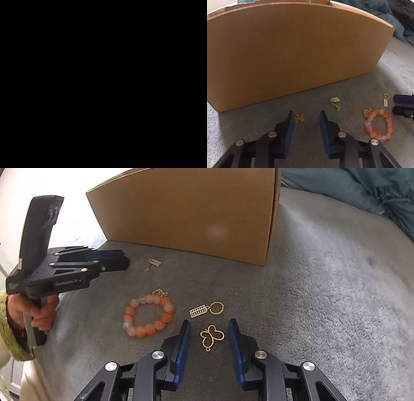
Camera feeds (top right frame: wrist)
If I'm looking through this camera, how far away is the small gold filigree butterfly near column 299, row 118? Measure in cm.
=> 12
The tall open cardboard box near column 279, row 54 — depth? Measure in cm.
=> 9
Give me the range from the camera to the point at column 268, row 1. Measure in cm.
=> 19
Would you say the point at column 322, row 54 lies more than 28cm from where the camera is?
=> no
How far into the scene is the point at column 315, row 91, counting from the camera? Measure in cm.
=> 15
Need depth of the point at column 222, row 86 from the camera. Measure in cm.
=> 8
